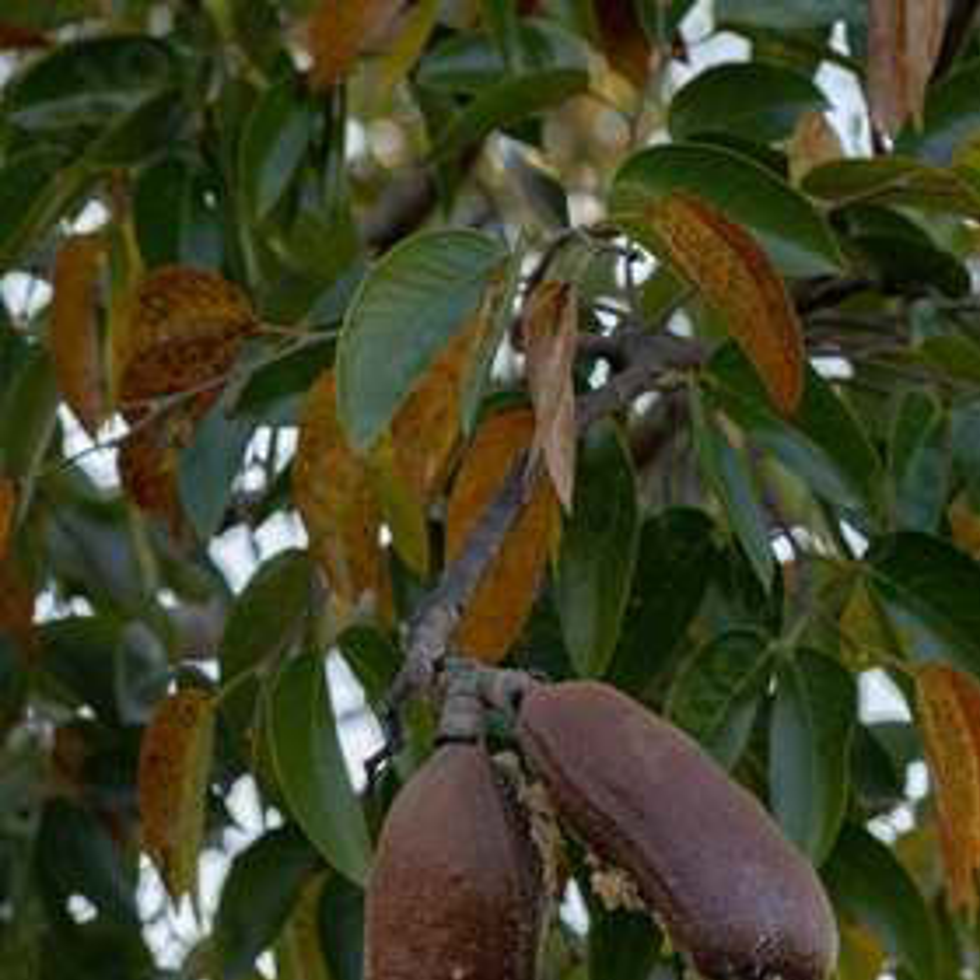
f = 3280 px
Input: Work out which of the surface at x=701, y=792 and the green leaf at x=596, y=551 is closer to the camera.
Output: surface at x=701, y=792
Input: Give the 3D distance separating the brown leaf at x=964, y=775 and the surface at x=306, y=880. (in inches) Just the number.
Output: 9.4
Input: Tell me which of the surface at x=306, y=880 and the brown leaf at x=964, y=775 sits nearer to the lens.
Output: brown leaf at x=964, y=775
